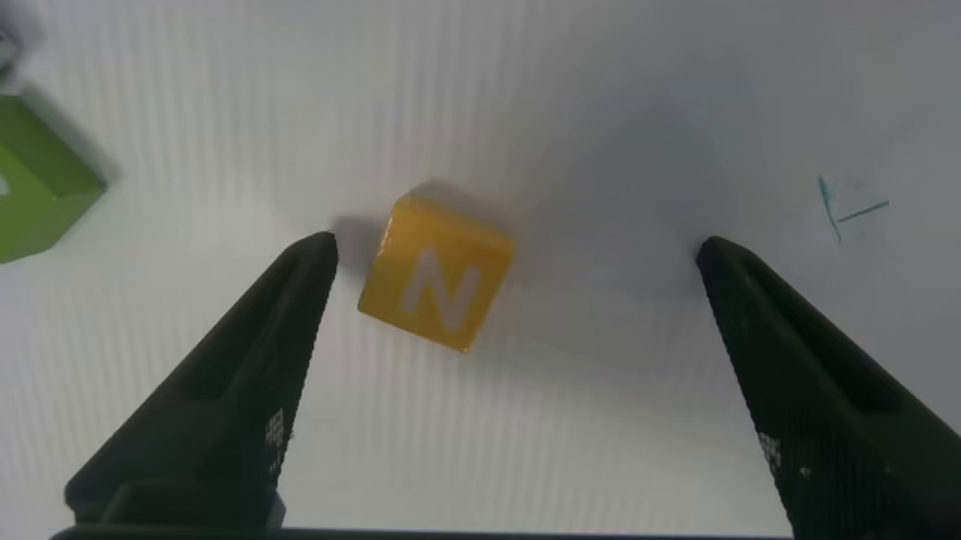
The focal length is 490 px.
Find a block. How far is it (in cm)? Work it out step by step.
Pixel: (445, 255)
Edges: (412, 332), (460, 214)
Apparent size = sqrt((460 - 412)^2 + (332 - 214)^2) = 127 px
True size: about 3.1 cm
Depth = focal length * true size / apparent size = 490 * 3.1 / 127 = 12.0 cm
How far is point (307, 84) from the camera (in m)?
0.117
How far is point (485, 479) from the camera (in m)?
0.150
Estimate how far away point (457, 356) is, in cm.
13.7
